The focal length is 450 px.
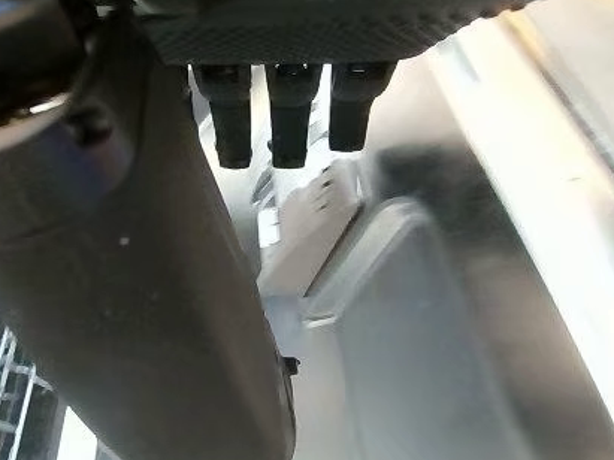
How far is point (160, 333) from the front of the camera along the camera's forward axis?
0.214 feet

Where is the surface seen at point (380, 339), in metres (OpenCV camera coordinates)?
(0.030, 0.046, 0.198)

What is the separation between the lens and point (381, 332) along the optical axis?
0.199m

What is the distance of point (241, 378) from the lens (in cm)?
8.0

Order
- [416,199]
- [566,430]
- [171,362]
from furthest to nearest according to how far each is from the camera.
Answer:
[416,199]
[566,430]
[171,362]

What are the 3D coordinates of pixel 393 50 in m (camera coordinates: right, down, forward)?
(0.013, -0.029, 0.075)

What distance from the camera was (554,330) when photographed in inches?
6.09

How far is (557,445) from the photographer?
0.141 m

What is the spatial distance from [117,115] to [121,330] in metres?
0.032

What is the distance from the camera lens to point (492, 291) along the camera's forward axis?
0.174 m

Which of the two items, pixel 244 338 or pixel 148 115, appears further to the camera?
pixel 244 338

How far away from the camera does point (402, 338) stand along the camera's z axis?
19.1cm

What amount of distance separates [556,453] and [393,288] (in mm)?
81

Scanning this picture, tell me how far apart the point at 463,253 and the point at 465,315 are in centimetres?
2.5

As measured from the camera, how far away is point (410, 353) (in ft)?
0.611

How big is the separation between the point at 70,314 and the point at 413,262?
0.536 ft

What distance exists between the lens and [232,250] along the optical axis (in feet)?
0.237

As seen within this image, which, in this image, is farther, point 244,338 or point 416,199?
point 416,199

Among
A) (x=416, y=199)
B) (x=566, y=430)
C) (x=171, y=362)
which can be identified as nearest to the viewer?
(x=171, y=362)

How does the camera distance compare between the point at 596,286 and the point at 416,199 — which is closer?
the point at 596,286

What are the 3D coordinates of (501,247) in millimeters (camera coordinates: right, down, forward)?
(70, 6, 178)

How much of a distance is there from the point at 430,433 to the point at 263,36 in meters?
0.152

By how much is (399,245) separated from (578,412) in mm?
91
